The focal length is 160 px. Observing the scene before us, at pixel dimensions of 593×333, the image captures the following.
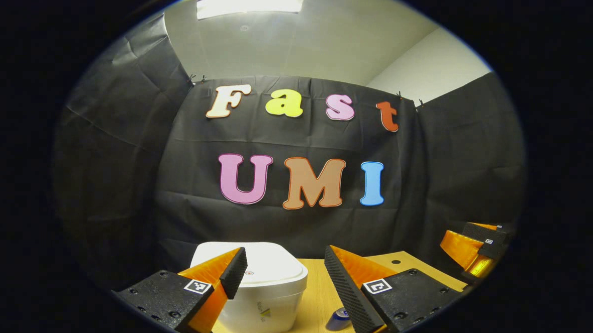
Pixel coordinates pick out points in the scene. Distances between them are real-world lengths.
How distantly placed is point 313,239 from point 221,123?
911 mm

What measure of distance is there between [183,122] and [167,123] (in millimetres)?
120

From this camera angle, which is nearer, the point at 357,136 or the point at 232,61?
the point at 357,136

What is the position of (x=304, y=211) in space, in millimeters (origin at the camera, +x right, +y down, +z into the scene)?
(42, 259, 782)

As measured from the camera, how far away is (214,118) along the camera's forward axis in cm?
83.1

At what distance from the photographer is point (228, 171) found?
2.570ft

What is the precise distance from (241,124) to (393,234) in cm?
113.0

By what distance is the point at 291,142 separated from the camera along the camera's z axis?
0.832 meters

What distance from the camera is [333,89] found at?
929 millimetres

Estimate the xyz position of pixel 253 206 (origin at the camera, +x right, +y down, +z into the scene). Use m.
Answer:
(-0.219, 0.230, 0.766)

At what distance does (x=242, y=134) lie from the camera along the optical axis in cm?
82.3

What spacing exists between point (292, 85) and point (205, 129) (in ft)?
2.058

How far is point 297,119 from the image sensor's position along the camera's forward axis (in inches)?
33.94

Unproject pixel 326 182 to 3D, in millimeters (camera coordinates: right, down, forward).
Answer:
(155, 91, 806)

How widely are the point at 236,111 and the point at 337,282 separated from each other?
977 mm

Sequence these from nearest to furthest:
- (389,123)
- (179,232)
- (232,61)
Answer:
(179,232) < (389,123) < (232,61)

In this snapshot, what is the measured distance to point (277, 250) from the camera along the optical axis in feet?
1.038

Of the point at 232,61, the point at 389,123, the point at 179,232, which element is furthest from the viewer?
the point at 232,61

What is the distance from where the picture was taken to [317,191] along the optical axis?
0.796m

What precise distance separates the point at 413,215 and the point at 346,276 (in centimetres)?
90.2

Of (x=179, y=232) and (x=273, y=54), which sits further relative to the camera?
(x=273, y=54)

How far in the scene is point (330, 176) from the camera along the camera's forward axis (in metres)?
0.811
